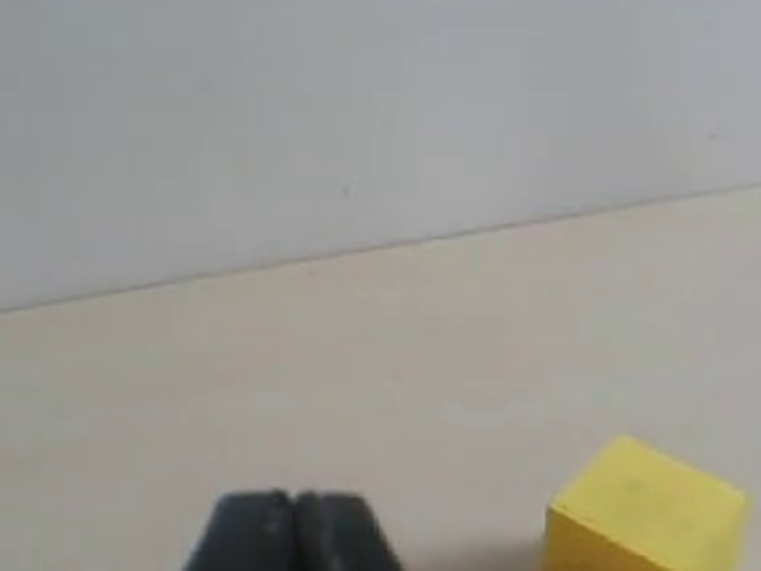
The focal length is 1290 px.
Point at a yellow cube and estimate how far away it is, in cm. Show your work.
Position in the image: (643, 527)
Edge pixels: (549, 521), (740, 543)
Size in the image = sqrt((740 - 549)^2 + (543 - 521)^2) = 192 px
Real size ≈ 7.9 cm
Depth = focal length * real size / size in the image = 1290 * 7.9 / 192 = 53.1 cm
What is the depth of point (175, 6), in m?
0.687
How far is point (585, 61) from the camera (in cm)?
77.5
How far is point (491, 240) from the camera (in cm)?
81.1
